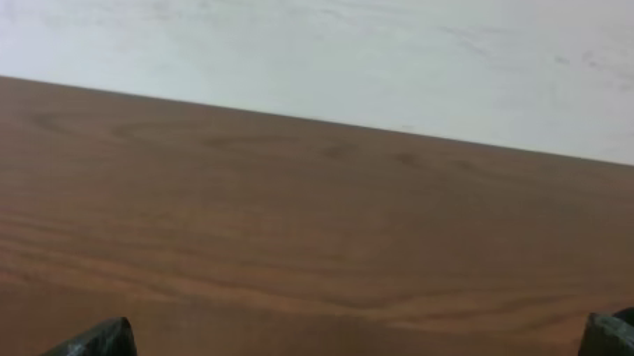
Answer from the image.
Of the spot at 14,337 and the spot at 178,219, the camera is closer to the spot at 14,337.
